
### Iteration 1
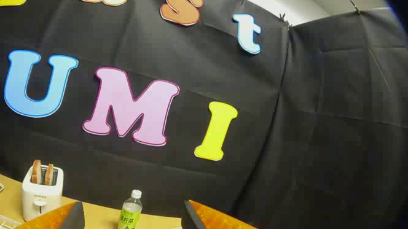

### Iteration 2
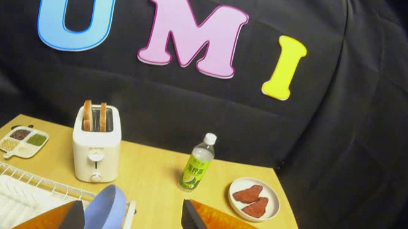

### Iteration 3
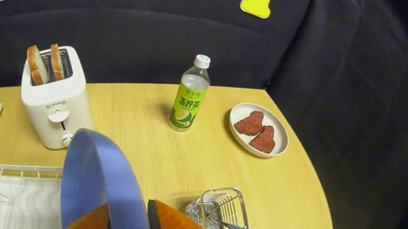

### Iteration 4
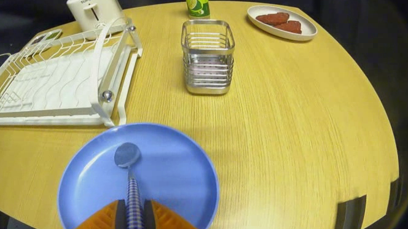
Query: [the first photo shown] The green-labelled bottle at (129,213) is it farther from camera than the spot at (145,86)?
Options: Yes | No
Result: No
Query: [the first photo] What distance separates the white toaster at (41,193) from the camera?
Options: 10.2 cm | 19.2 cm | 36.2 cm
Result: 36.2 cm
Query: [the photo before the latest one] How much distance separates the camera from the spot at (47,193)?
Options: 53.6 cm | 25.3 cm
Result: 25.3 cm
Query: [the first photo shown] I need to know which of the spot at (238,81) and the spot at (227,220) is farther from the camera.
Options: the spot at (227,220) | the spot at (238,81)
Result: the spot at (238,81)
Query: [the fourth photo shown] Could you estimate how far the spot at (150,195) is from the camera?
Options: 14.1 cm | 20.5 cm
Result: 20.5 cm
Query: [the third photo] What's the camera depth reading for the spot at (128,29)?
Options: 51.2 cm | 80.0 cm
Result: 51.2 cm
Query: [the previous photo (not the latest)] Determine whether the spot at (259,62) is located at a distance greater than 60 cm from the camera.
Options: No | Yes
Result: Yes
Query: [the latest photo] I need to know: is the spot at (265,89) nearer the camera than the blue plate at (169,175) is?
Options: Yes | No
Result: No
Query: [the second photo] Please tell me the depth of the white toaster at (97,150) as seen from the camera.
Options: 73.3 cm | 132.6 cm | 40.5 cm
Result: 40.5 cm
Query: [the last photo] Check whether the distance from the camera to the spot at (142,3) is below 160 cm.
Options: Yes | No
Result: Yes
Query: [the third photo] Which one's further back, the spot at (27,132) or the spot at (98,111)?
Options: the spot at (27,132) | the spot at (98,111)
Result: the spot at (98,111)
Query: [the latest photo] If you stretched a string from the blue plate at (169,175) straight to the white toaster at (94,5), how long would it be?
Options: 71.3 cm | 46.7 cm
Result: 46.7 cm
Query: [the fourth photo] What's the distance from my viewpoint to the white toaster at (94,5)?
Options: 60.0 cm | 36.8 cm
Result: 36.8 cm
